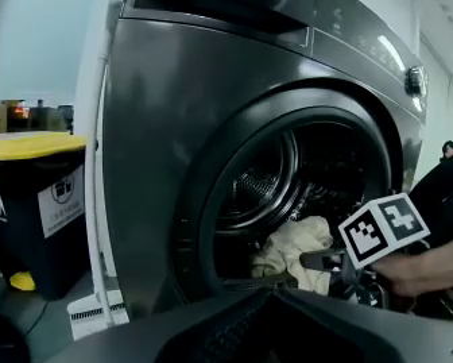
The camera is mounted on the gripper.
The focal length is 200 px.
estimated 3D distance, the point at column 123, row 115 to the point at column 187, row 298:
24.2cm
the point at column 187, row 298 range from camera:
26.6cm
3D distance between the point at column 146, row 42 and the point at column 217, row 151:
13.0cm
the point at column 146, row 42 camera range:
17.1cm
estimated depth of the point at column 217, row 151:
22.0cm
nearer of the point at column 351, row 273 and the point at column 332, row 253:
the point at column 351, row 273
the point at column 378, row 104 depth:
25.3cm
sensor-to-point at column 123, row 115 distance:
18.6cm
